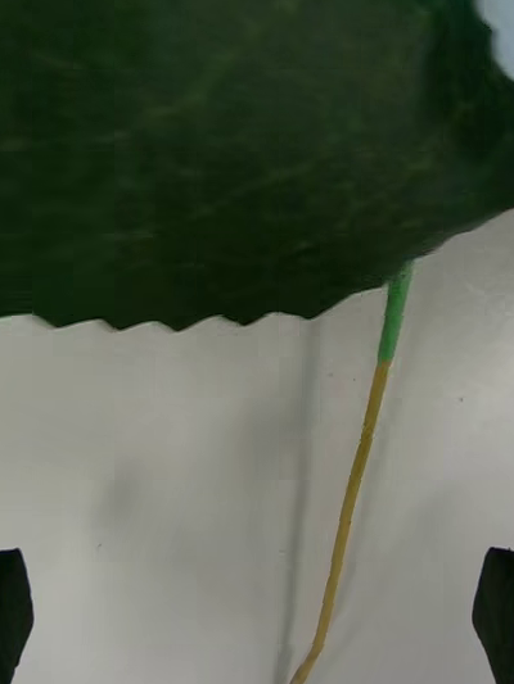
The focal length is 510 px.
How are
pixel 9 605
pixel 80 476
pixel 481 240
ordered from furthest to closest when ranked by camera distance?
1. pixel 80 476
2. pixel 481 240
3. pixel 9 605

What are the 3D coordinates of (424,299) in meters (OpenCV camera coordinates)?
(0.046, -0.012, 0.138)

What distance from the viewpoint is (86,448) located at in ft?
0.499

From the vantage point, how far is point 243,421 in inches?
5.90

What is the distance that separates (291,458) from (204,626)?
73 millimetres

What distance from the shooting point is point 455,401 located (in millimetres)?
149

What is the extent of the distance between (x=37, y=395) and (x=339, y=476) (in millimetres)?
93

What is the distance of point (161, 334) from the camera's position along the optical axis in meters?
0.140

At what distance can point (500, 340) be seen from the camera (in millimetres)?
143

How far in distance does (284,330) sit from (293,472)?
0.153 feet

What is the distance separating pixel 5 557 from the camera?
10.3cm

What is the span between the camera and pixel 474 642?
0.183 m

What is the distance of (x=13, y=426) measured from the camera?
0.149m

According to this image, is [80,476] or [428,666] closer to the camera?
[80,476]

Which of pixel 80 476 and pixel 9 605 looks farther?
pixel 80 476

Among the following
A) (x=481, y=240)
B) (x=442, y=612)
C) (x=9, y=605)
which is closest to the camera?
(x=9, y=605)

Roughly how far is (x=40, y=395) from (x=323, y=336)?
0.272ft

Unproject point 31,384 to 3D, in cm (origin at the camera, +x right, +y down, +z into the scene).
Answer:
(-6.5, 1.2, 14.4)

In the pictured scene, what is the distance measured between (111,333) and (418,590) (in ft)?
0.438

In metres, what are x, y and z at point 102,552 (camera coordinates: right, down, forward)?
(-0.050, 0.068, 0.166)

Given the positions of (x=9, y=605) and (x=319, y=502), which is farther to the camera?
(x=319, y=502)

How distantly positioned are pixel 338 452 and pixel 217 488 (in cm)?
3.9

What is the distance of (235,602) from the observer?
174mm
